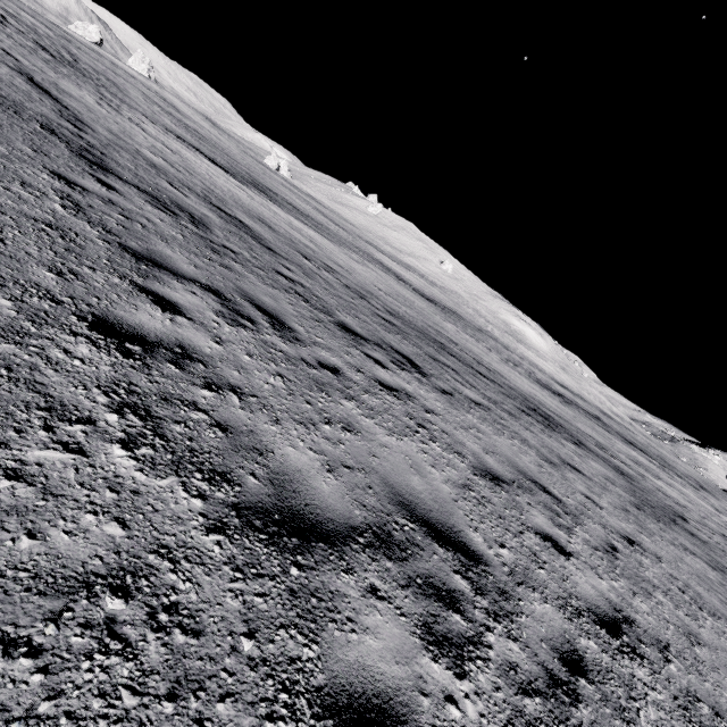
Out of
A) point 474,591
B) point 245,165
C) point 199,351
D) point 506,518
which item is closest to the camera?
point 474,591

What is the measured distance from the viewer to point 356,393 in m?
5.25

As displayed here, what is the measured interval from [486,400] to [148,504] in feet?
32.3

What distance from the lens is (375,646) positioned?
2133 millimetres

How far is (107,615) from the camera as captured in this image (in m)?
1.51

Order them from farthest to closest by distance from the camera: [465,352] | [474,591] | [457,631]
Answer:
[465,352] > [474,591] > [457,631]

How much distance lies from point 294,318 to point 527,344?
76.6m

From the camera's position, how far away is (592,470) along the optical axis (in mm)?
11156

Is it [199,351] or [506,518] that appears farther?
[506,518]

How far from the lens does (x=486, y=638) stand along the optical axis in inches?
108

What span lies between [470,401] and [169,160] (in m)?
13.2

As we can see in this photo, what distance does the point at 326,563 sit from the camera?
242cm

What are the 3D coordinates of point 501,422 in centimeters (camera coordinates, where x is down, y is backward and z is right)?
(151, -940, 357)

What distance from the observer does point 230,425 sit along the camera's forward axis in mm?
3010

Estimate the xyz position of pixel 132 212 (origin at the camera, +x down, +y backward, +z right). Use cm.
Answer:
(-248, -599, -381)

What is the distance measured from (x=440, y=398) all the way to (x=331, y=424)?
167 inches

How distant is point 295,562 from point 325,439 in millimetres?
1535

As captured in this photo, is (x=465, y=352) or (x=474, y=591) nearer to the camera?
(x=474, y=591)

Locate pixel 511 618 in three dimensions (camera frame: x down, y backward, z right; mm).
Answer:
(2188, -3119, 1272)

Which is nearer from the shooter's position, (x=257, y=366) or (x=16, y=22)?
(x=257, y=366)

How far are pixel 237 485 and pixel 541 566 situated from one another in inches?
146

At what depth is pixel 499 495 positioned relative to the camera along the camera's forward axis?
5223mm

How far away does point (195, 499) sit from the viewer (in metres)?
2.23
